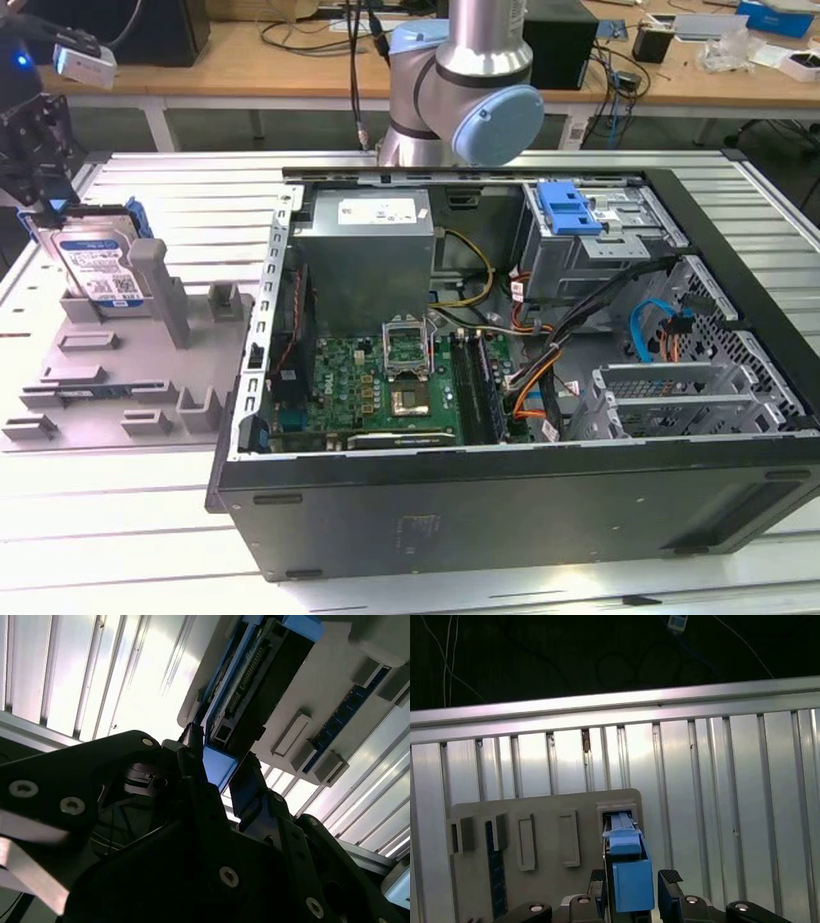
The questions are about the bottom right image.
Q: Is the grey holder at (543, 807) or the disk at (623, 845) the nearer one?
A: the disk
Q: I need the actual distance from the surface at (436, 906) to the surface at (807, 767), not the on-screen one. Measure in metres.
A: approx. 0.445 m
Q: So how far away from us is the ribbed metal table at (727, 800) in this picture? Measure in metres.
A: approx. 0.306 m
